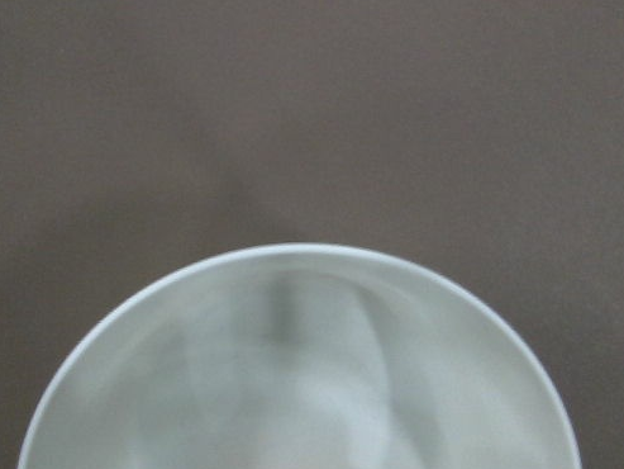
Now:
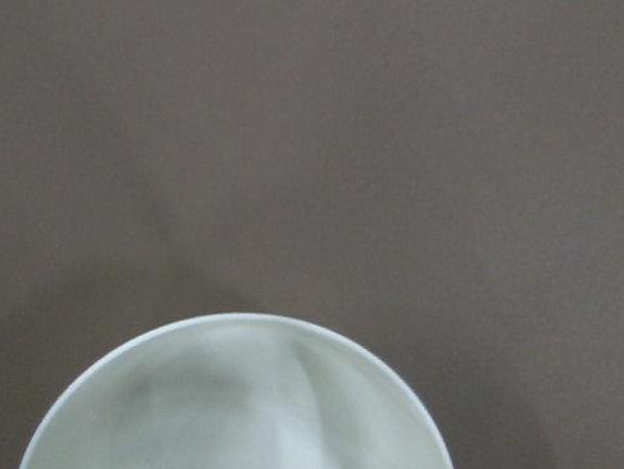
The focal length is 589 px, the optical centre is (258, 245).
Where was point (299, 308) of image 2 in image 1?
[367, 244]
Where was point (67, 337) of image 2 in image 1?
[84, 277]
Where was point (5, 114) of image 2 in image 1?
out of view
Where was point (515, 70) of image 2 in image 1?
out of view
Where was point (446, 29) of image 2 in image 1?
out of view
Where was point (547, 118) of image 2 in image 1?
out of view
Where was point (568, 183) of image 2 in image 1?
out of view
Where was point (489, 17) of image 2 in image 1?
out of view
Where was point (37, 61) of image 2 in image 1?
out of view
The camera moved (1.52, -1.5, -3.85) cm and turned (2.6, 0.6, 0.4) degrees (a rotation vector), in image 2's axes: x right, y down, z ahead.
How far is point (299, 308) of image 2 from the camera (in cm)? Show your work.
In image 1: (367, 244)
Lens distortion: small
With the camera's turn undone = (367, 244) rotated by (-2.6, -0.6, -0.4) degrees = (361, 270)
Shift in x = 361 − 299 = 62 px
Pixels from centre = 361 − 258 = 103 px
Depth = (focal length × move right − pixels from centre × move ahead) ÷ shift = (589 × 1.52 − 103 × (-3.85)) ÷ 62 = (895.28 − (-396.55)) ÷ 62 = 1291.83 ÷ 62 = 20.8 cm
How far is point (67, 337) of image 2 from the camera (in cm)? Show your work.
In image 1: (84, 277)
Lens distortion: small
With the camera's turn undone = (84, 277) rotated by (-2.6, -0.6, -0.4) degrees = (77, 305)
Shift in y = 305 − 337 = -32 px
Pixels from centre = 305 − 245 = 60 px
Depth = (focal length × move down − pixels from centre × move ahead) ÷ shift = (589 × (-1.5) − 60 × (-3.85)) ÷ (-32) = (-883.5 − (-231)) ÷ (-32) = -652.5 ÷ (-32) = 20.4 cm
